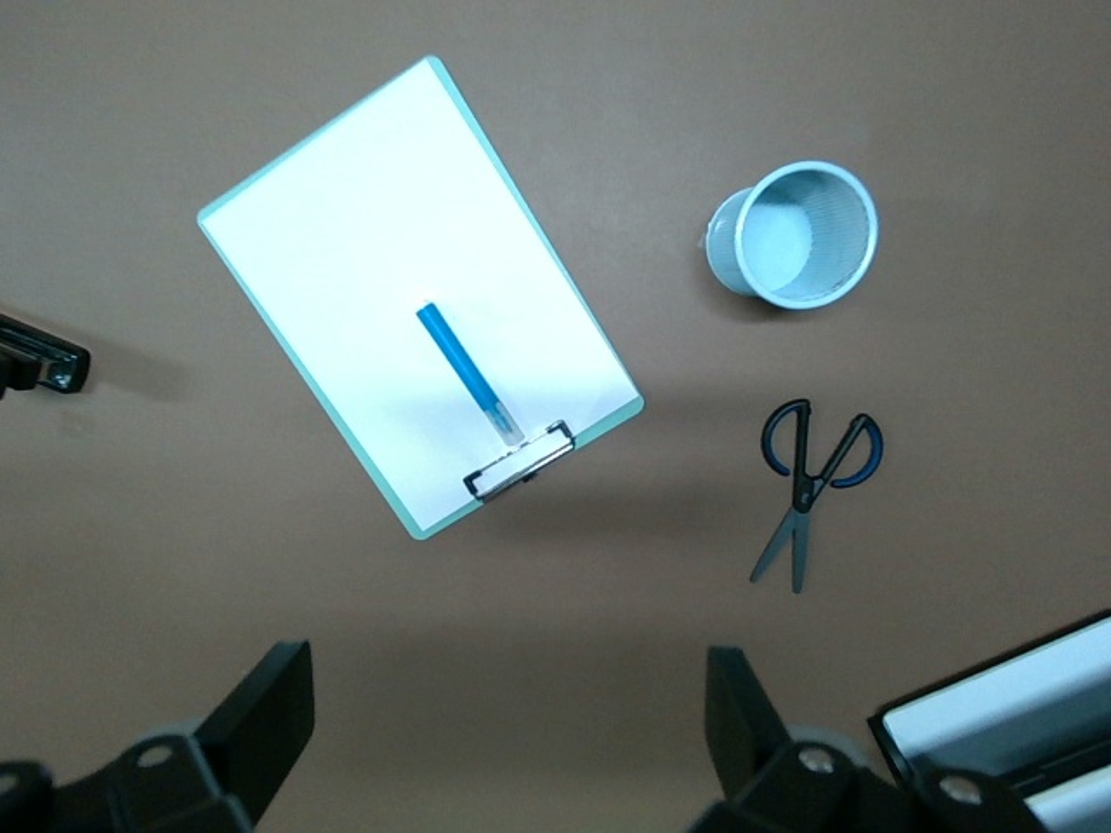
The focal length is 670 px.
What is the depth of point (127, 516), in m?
0.56
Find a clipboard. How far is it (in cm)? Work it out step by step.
Pixel: (391, 216)
Edge pixels: (314, 134), (538, 470)
Apparent span = sqrt((538 - 314)^2 + (470 - 134)^2) = 404 px
True span: about 30.8 cm
Distance from the camera = focal length * true span / apparent span = 670 * 30.8 / 404 = 51.1 cm
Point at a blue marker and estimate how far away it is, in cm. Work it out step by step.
Pixel: (429, 316)
Edge pixels: (424, 308), (517, 444)
Apparent span = sqrt((517 - 424)^2 + (444 - 308)^2) = 165 px
True span: about 12.9 cm
Distance from the camera = focal length * true span / apparent span = 670 * 12.9 / 165 = 52.4 cm
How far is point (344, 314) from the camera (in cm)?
52.6
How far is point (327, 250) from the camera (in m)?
0.52
